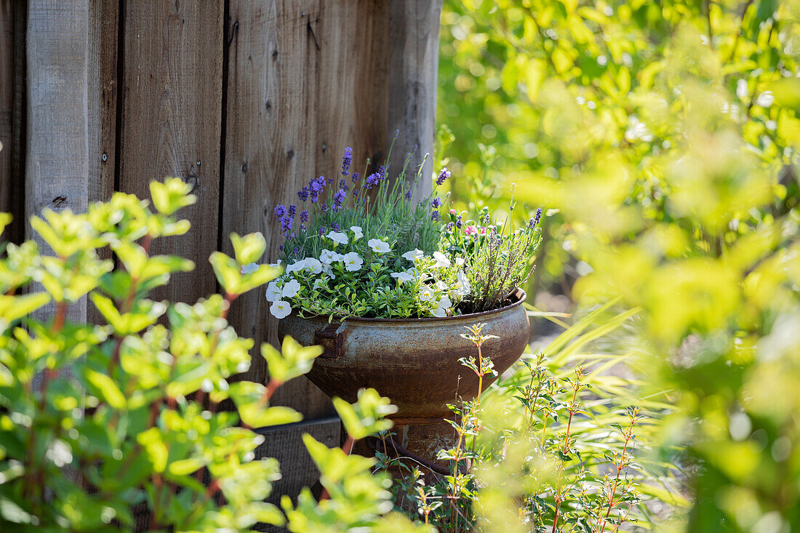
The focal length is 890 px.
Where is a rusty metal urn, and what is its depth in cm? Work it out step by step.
Location: (410, 363)
Endpoints: (281, 334), (521, 354)
Span in the image = sqrt((521 - 281)**2 + (354 - 334)**2) = 241 px
Physical span ~ 36.7 cm
Distance from the camera = focal length * physical span / span in the image = 890 * 36.7 / 241 = 135.5 cm
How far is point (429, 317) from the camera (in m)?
1.37
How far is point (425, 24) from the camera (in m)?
1.73
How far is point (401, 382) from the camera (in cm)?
134.5
